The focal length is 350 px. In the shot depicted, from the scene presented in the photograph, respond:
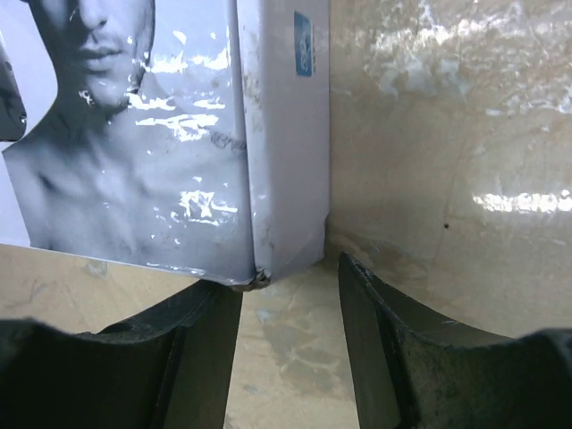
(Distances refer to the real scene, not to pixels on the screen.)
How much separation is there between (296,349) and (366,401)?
3.45 inches

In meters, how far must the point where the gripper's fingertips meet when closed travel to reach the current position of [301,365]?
0.065

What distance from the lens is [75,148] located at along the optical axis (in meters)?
0.101

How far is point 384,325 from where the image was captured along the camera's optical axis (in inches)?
3.07

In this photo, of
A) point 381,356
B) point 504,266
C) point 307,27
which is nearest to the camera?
point 381,356

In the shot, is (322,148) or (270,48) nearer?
(270,48)

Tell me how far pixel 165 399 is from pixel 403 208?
104mm

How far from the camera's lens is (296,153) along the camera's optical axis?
106mm

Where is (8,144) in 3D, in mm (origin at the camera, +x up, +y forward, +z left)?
(24, 110, 90)

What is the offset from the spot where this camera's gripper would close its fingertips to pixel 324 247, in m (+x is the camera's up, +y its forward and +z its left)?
(0.006, 0.003, -0.015)

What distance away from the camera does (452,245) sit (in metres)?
0.133

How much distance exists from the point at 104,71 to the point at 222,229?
5.1 cm

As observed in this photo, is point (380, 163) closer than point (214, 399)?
No

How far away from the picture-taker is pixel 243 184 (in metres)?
0.090

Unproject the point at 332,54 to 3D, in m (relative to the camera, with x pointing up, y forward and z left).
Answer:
(0.060, 0.126, -0.014)

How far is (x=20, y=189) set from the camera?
0.377 ft

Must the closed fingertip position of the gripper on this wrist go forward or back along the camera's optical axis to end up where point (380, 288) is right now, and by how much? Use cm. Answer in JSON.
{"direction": "back", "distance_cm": 4.7}

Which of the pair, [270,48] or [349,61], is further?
[349,61]

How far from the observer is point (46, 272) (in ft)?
0.765

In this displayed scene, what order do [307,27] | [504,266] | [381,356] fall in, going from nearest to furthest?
[381,356]
[307,27]
[504,266]

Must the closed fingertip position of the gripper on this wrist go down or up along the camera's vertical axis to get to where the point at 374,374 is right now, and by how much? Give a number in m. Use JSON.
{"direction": "down", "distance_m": 0.020}

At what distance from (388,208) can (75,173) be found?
0.355 ft

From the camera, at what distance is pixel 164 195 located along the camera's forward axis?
9.7cm

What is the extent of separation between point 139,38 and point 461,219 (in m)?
0.117

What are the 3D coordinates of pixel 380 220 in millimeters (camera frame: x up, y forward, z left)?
(0, 140, -35)

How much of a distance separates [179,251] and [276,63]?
58 mm

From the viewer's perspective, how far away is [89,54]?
0.089 m
